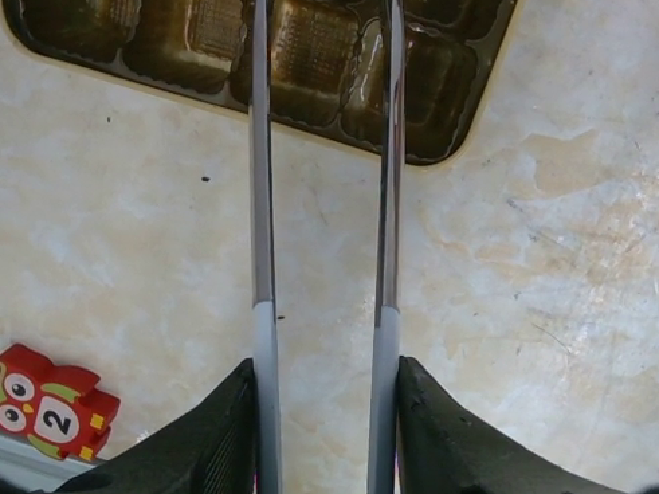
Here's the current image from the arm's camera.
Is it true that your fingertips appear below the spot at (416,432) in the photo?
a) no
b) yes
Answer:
a
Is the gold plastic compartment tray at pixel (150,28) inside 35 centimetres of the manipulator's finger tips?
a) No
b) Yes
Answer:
b
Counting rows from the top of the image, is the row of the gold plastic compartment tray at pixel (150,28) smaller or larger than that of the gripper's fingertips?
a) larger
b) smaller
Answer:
b
